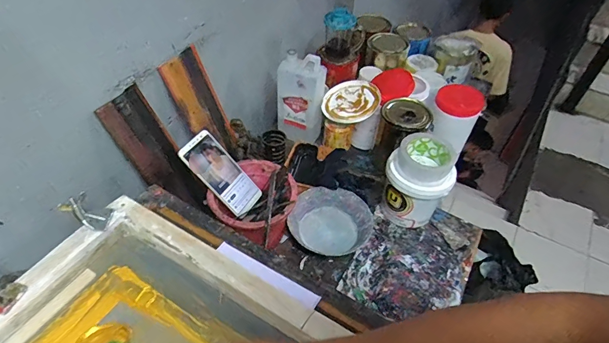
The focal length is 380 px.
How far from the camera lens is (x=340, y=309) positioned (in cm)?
50.0

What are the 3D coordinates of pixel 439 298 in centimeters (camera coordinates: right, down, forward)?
(24.2, 22.8, 67.3)

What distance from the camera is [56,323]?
1.482ft

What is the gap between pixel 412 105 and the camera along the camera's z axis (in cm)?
83.7

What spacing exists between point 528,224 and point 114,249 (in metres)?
1.84

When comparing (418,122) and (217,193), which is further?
(418,122)

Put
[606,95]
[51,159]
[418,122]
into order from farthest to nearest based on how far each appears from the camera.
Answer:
[606,95], [418,122], [51,159]

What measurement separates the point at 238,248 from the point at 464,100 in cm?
58.1

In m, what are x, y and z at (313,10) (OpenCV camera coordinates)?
(0.024, -0.434, 1.058)

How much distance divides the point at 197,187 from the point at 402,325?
476 millimetres

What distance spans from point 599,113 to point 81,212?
2658mm

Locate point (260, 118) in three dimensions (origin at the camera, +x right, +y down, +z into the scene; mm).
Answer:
(-120, -144, 1057)

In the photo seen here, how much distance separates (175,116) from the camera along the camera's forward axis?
0.77 metres

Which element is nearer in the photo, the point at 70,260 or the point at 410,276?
the point at 70,260

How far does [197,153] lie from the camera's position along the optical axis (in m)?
0.65

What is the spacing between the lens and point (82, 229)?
1.639ft

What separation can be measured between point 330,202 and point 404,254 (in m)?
0.18

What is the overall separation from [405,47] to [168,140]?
65.7cm

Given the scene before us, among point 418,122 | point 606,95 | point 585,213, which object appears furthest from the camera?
point 606,95

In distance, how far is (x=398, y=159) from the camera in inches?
27.93

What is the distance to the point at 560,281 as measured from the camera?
1.69 metres

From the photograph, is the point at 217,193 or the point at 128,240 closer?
the point at 128,240

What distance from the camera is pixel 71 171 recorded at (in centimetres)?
61.6
